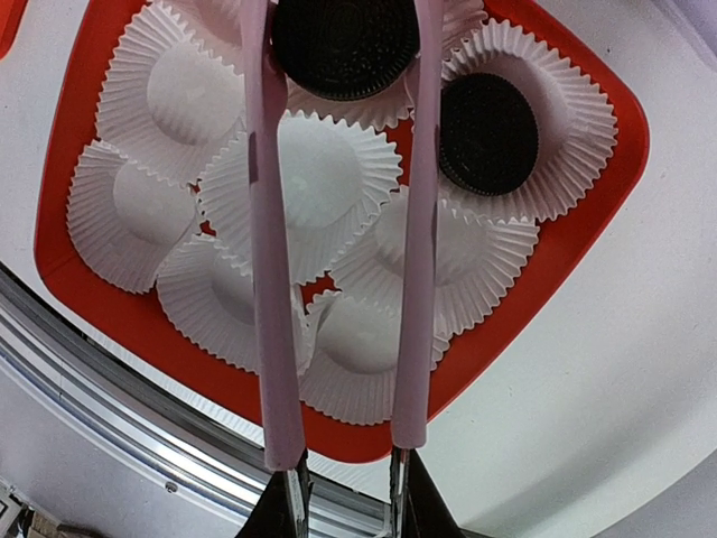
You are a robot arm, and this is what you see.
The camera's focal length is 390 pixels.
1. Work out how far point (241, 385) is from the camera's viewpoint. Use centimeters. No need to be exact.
16 centimeters.
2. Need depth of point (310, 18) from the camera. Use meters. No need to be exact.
0.10 meters.
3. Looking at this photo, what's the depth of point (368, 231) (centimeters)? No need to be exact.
15 centimeters.
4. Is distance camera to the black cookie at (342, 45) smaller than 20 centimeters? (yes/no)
Yes.
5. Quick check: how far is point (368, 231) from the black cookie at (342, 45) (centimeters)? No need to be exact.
7 centimeters.
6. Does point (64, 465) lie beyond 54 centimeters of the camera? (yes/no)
No.
